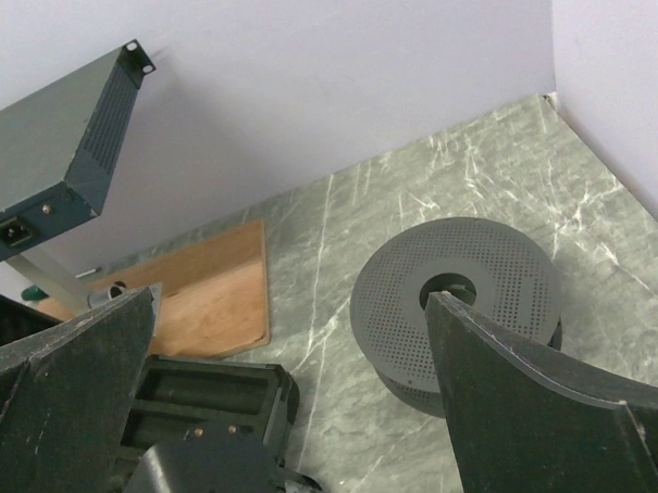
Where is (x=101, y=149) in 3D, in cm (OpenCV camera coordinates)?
(-20.9, -8.9, 42.1)

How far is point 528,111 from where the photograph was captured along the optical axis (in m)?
0.683

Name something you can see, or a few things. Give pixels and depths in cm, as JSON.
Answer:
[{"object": "grey spool", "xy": [488, 277], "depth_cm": 46.5}]

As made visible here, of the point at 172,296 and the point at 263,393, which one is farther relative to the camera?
the point at 172,296

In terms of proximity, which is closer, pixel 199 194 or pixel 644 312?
pixel 644 312

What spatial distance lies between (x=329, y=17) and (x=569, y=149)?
1.138 ft

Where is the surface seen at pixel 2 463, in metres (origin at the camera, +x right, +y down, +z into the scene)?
(-0.054, 0.036, 0.075)

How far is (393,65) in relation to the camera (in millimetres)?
640

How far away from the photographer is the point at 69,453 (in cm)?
9.7

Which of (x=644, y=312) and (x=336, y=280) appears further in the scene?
(x=336, y=280)

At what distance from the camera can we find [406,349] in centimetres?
44.8

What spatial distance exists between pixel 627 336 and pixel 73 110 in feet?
1.897

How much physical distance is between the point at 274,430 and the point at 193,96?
0.440 metres

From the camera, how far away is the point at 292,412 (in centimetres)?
50.2

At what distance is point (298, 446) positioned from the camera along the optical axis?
493 millimetres

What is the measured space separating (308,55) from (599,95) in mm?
358

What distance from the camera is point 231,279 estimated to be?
0.670 metres

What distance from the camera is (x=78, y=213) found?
375 millimetres
